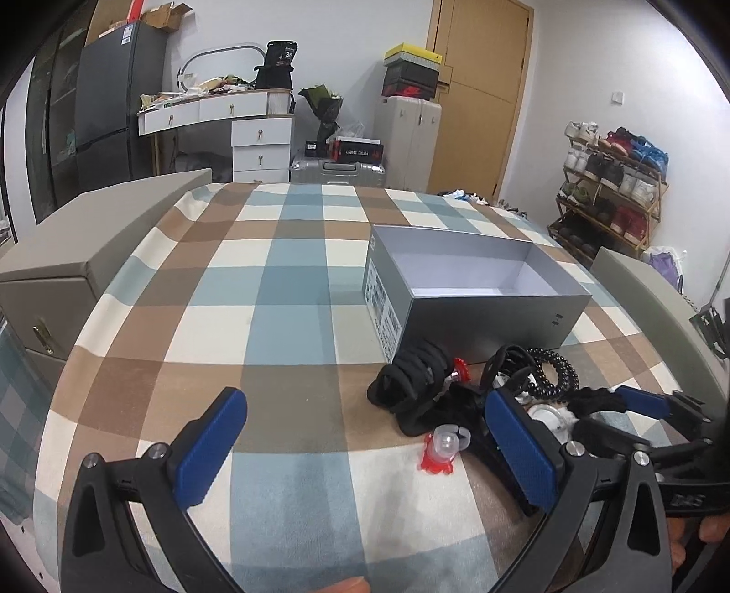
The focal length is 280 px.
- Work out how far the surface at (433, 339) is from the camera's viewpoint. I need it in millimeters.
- 170 mm
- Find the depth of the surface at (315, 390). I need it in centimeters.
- 16.8 cm
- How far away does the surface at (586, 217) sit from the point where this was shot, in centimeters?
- 114.5 cm
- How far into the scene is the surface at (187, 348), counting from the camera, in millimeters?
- 174 mm
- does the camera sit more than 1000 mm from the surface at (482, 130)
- Yes
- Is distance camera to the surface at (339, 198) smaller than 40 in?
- Yes
